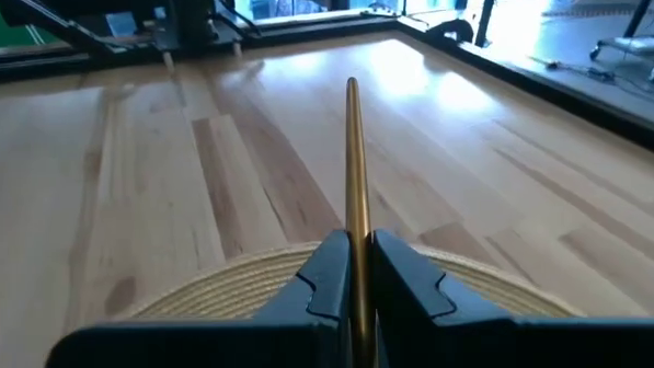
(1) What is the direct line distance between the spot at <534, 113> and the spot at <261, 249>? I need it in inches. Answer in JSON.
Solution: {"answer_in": 13.8}
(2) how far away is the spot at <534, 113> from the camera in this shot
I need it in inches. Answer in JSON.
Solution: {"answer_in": 16.0}
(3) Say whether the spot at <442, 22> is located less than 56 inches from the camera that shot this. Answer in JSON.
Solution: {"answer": true}
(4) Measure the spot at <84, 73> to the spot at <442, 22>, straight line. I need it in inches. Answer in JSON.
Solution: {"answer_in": 22.2}
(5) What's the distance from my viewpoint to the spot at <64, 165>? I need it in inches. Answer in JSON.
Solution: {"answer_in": 13.2}
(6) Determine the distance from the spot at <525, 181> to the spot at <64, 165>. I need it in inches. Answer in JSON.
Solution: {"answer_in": 16.7}
